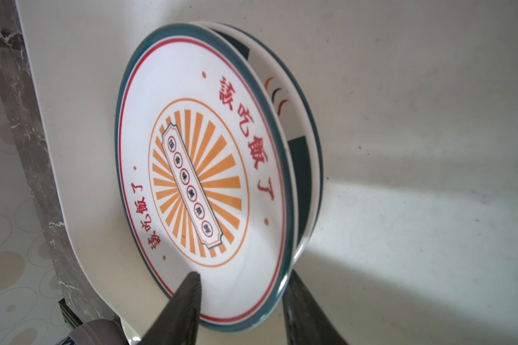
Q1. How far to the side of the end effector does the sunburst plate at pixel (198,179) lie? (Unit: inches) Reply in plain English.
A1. To be in line with the sunburst plate at pixel (198,179), the fingertips should slide 1 in left.

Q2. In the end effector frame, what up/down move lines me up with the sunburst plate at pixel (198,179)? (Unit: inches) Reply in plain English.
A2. Viewed through the wrist-mounted camera, the sunburst plate at pixel (198,179) is displaced vertically from the gripper's boresight by 1 in up.

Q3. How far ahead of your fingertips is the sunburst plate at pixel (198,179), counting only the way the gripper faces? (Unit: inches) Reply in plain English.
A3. The axial distance from the jaws to the sunburst plate at pixel (198,179) is 2 in.

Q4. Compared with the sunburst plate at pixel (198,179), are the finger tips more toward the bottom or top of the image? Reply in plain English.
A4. The finger tips are nearer the bottom of the image than the sunburst plate at pixel (198,179).

